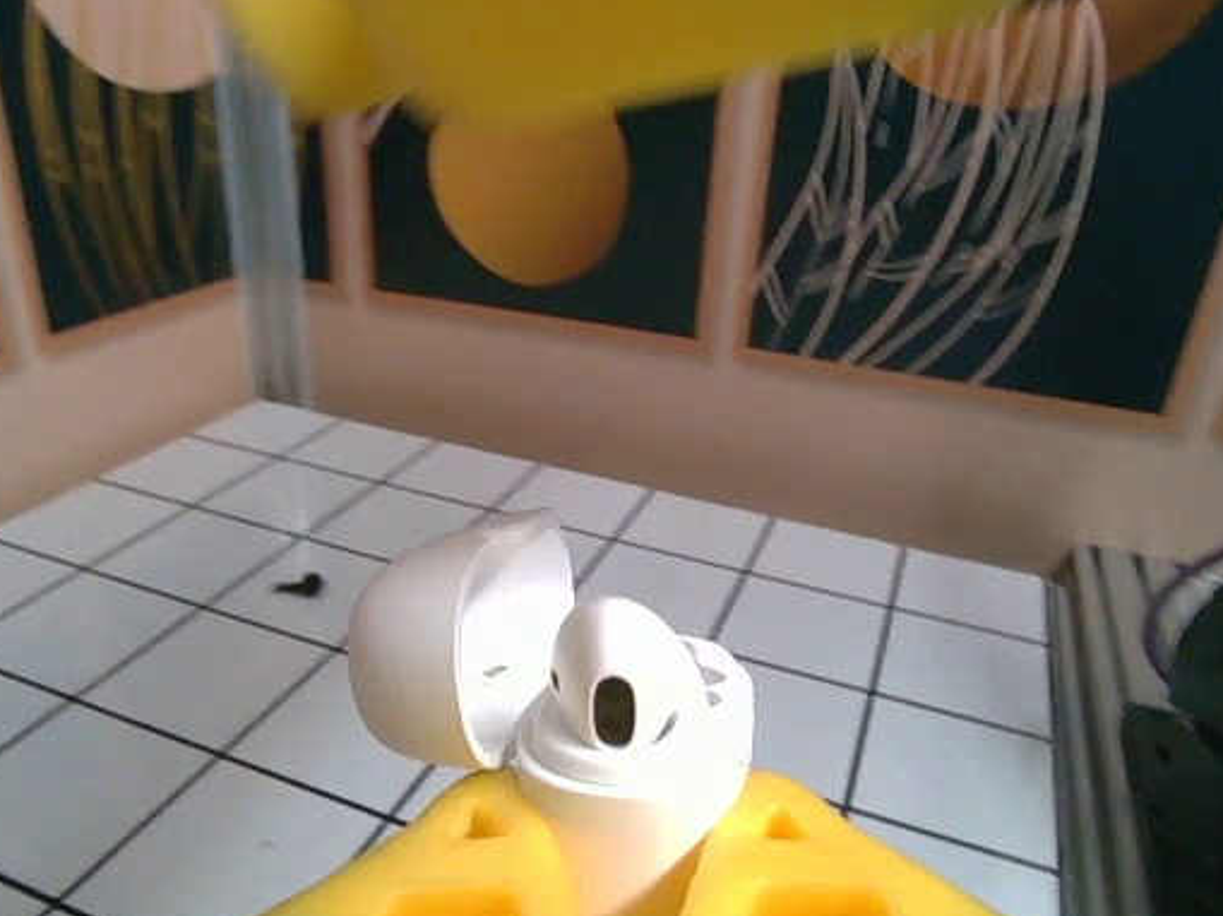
Input: Please report the distance between the lens and the lid @ column 450, row 633. Roughly is fine.
Output: 80 millimetres.
Input: What's the seated white earbud's width? Roughly is fine.
Output: 12 millimetres.
Input: From this vantage point, how far off is the seated white earbud? Roughly is fine.
Output: 81 millimetres.
